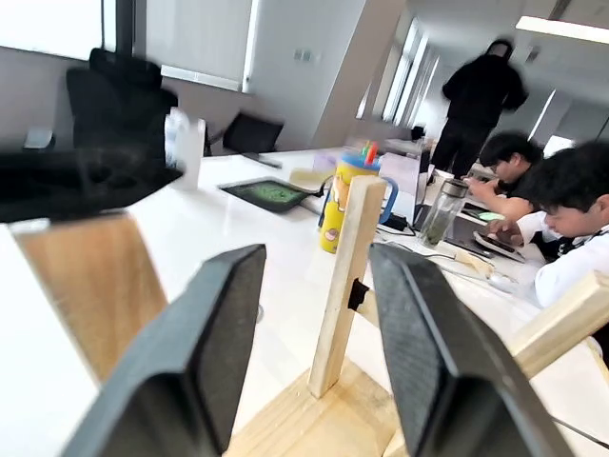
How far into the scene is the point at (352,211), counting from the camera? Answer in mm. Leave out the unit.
199
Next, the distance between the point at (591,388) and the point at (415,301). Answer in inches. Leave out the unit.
22.7
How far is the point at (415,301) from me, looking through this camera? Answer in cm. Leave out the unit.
6.4
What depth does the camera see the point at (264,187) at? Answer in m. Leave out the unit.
0.916
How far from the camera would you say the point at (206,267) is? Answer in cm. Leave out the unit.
7.5
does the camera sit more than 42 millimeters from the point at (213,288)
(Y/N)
Y.
